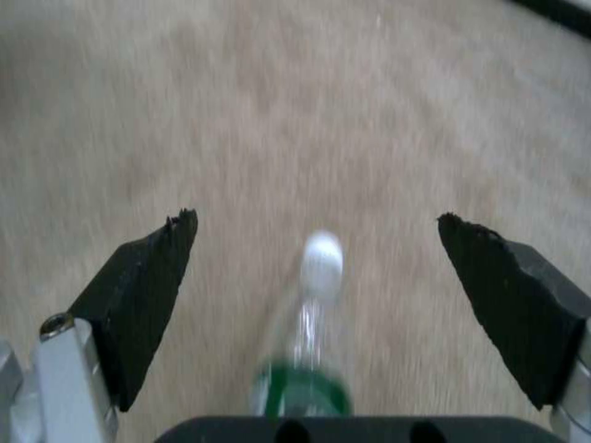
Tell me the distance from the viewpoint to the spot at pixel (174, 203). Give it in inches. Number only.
10.1

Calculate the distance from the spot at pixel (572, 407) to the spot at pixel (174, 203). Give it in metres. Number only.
0.254

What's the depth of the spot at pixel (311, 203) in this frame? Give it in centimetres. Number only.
28.8

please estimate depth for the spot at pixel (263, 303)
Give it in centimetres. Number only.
22.7

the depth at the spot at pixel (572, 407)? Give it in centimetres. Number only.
7.2

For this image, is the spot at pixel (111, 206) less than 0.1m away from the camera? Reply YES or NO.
NO

